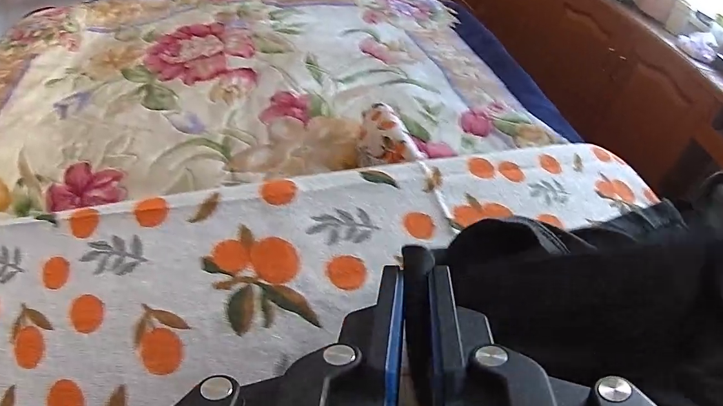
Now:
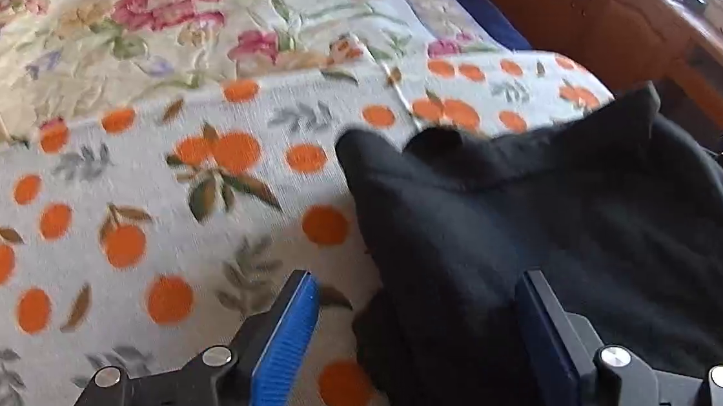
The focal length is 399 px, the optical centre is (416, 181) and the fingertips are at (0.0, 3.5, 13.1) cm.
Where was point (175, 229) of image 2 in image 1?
[213, 339]
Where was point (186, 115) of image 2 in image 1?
[221, 213]
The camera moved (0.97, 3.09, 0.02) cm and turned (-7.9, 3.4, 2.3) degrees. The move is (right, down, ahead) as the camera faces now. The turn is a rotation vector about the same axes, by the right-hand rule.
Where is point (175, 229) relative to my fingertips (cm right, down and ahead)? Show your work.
Match in image 1: (213, 339)
Lens distortion: too large to triangulate
Depth ≈ 14.8 cm
Right of the camera ≈ -10.3 cm
Down from the camera ≈ 2.0 cm
From the fingertips = (right, down, depth) − fingertips = (-10.3, 2.0, 14.8) − (0.0, 3.5, 13.1) = (-10.3, -1.5, 1.7) cm
Between the fingers? no
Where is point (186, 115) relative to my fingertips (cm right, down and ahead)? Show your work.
Match in image 1: (221, 213)
Lens distortion: too large to triangulate
Depth ≈ 18.4 cm
Right of the camera ≈ -12.2 cm
Down from the camera ≈ -3.5 cm
From the fingertips = (right, down, depth) − fingertips = (-12.2, -3.5, 18.4) − (0.0, 3.5, 13.1) = (-12.2, -7.0, 5.3) cm
Between the fingers? no
